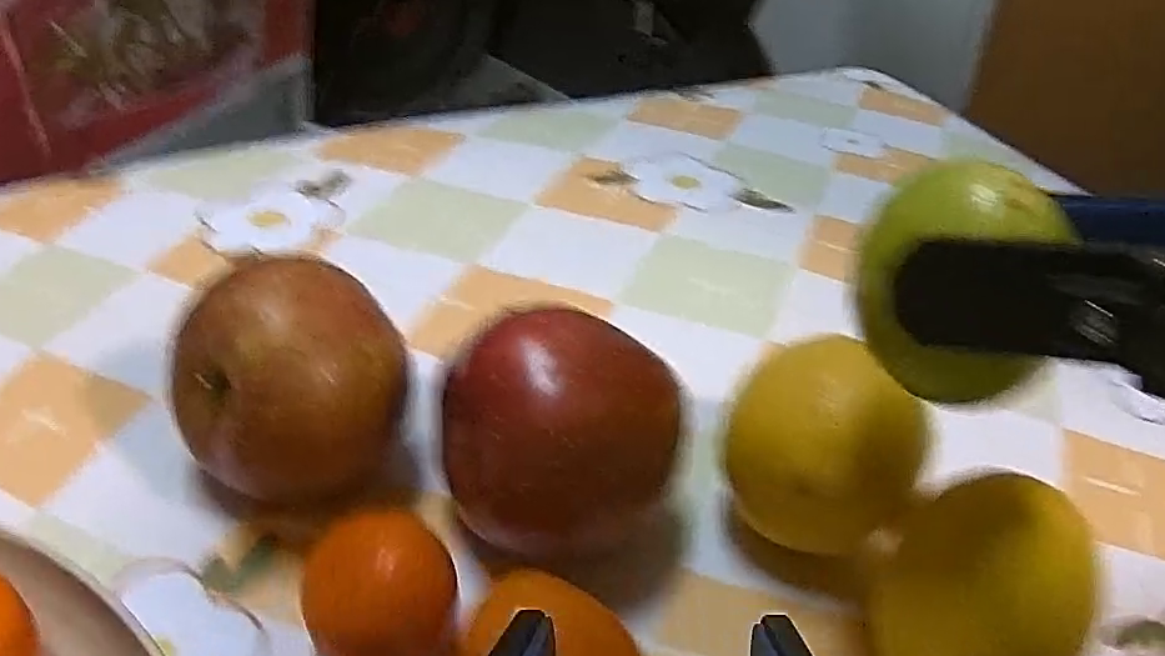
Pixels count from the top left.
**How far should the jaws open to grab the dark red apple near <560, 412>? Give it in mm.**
55

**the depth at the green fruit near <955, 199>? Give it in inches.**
6.2

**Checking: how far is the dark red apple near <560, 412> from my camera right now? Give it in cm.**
20.0

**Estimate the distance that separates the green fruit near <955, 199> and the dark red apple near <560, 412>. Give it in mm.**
93

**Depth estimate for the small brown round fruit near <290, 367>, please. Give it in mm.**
203

